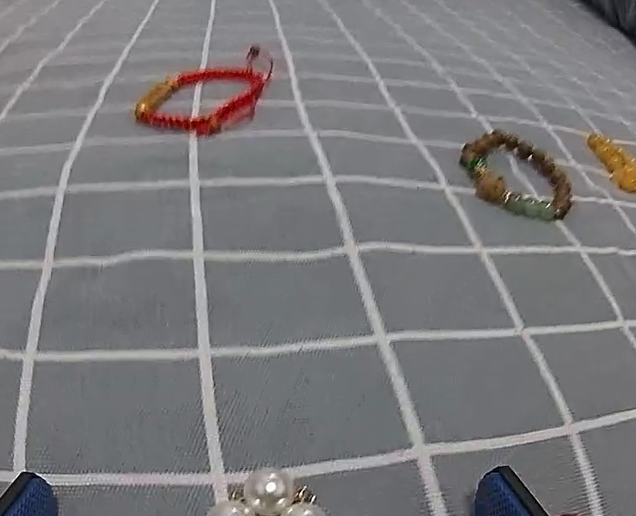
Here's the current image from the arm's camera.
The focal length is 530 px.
1. Tell me the distance from the viewpoint to the grey bedspread at pixel column 267, row 306. Use a full sentence. If something is missing from the image, reply 'not visible'.
The depth at the grey bedspread at pixel column 267, row 306 is 153 millimetres.
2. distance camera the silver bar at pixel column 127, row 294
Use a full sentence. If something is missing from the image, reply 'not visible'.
not visible
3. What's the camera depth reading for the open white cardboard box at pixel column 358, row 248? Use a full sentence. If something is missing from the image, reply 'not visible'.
not visible
